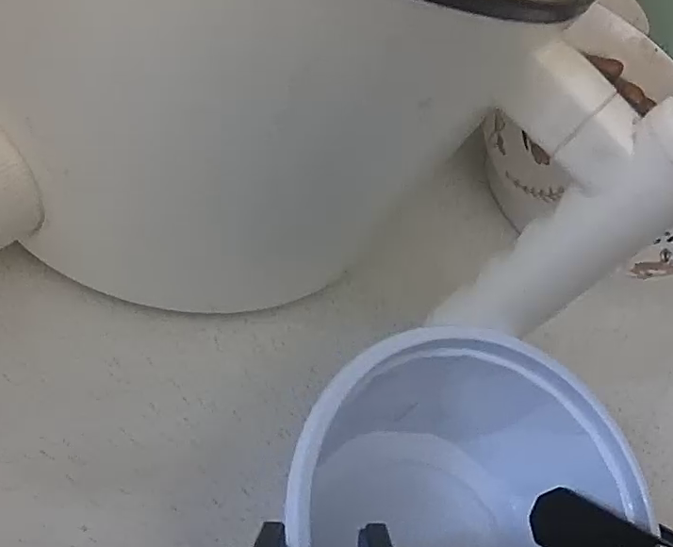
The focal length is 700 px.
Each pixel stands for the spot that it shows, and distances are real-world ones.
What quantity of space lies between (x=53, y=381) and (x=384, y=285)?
0.391ft

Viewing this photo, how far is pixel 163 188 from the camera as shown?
0.155 metres

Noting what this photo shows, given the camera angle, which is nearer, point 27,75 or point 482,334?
point 27,75

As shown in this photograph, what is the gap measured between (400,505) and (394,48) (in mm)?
122

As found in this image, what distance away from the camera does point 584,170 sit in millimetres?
153

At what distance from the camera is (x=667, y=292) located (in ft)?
1.104

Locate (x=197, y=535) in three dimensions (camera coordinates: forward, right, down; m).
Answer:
(0.174, -0.037, 0.068)

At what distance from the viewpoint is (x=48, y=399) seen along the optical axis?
17.7 centimetres

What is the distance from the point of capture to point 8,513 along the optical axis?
0.509 feet

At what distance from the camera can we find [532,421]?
194 millimetres

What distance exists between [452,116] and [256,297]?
0.082 meters

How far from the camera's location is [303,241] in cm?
18.5

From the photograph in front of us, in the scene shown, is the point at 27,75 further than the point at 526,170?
No

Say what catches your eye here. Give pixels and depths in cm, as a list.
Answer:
- pale blue plastic bowl [467,446]: 19.9 cm

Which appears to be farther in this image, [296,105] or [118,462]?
[118,462]

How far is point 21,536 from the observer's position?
6.05 inches

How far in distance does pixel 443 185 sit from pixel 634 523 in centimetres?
16.4

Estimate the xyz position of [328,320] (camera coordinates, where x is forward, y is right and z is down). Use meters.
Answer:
(0.231, -0.003, 0.015)
